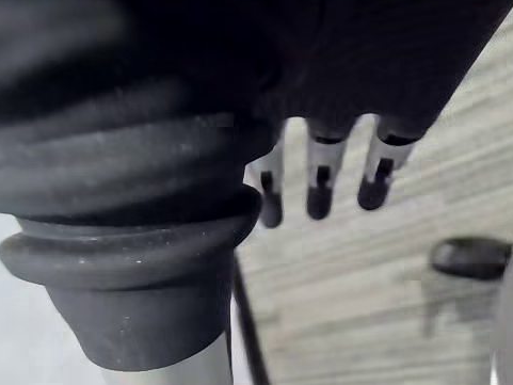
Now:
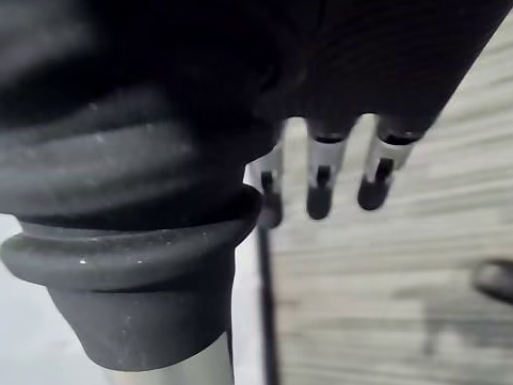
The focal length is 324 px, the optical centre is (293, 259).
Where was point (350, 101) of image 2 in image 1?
on the gripper
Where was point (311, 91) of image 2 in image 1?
on the gripper
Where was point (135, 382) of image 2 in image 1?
on the gripper
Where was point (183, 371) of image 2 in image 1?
on the gripper
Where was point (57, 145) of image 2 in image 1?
on the gripper
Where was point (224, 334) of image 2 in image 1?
on the gripper
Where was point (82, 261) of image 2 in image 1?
on the gripper
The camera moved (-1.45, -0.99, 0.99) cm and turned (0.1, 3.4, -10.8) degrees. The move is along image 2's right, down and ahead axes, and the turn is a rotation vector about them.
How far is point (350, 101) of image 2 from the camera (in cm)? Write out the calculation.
In image 1: it moves with the camera, so can't triangulate
Depth by eye ≈ 8.5 cm
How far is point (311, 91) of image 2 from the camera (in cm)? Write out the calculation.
In image 1: it moves with the camera, so can't triangulate
Depth by eye ≈ 7.7 cm
